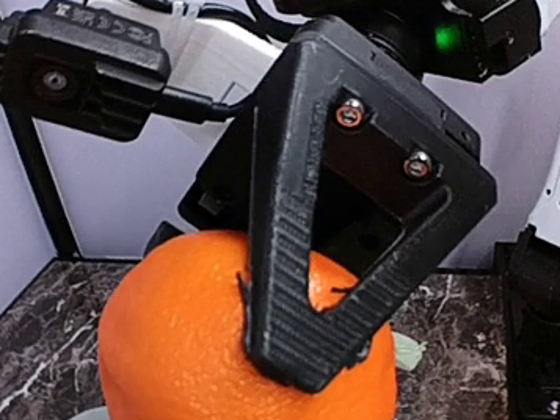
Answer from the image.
In this image, the depth of the orange fruit at (229, 409) is roughly 9.5cm.
The photo places the point at (392, 146) at a depth of 12.6cm.
The camera sees the point at (77, 14) at a depth of 14.2cm.
